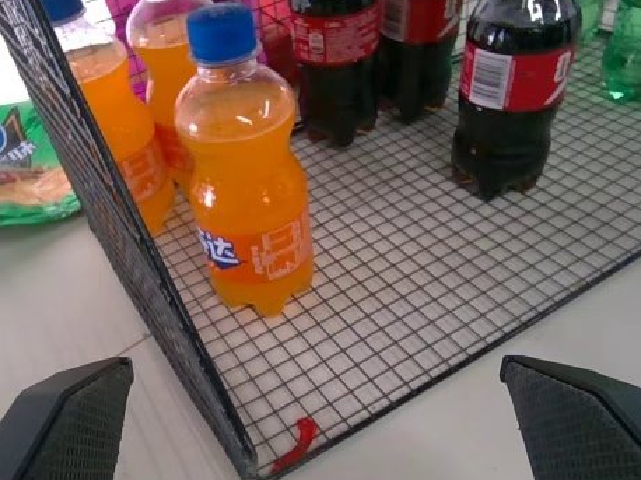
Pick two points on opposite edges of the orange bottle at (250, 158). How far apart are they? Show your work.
Physical size ~ 4.7 cm
Opposite edges: (192, 166), (291, 153)
Apparent size = sqrt((291 - 192)**2 + (166 - 153)**2) = 100 px
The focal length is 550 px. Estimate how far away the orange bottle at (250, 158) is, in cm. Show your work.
Distance = focal length * physical size / apparent size = 550 * 4.7 / 100 = 25.9 cm
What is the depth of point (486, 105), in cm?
31.7
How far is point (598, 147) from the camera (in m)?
0.386
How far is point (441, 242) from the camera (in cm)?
34.4
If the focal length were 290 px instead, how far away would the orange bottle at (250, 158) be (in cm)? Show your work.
Distance = focal length * physical size / apparent size = 290 * 4.7 / 100 = 13.6 cm
